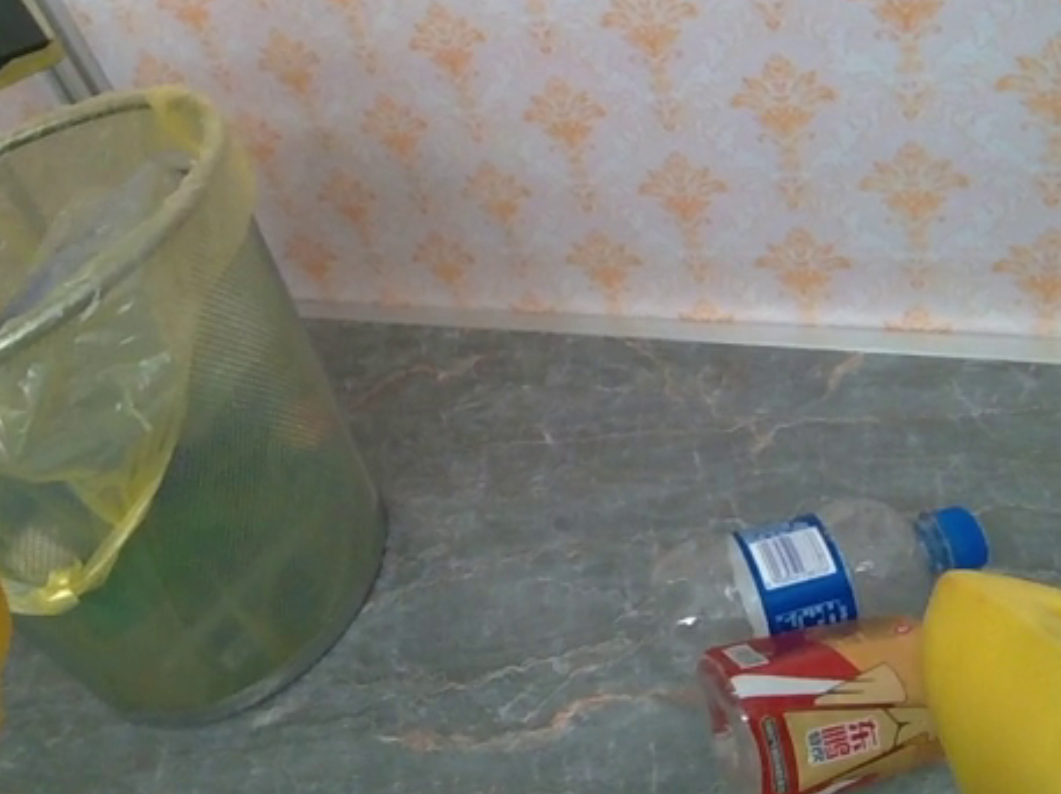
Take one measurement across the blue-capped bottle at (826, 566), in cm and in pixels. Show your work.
Physical size: about 15.5 cm
Edge pixels: (661, 597), (985, 537)
Size in pixels = sqrt((985 - 661)^2 + (597 - 537)^2) = 330 px
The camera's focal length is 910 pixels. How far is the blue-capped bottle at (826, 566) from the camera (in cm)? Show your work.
Depth = focal length * physical size / size in pixels = 910 * 15.5 / 330 = 42.7 cm
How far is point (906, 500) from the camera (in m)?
0.486
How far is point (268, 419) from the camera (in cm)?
46.1
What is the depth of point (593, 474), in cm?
56.8
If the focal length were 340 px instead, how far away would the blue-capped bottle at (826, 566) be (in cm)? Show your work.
Depth = focal length * physical size / size in pixels = 340 * 15.5 / 330 = 16.0 cm
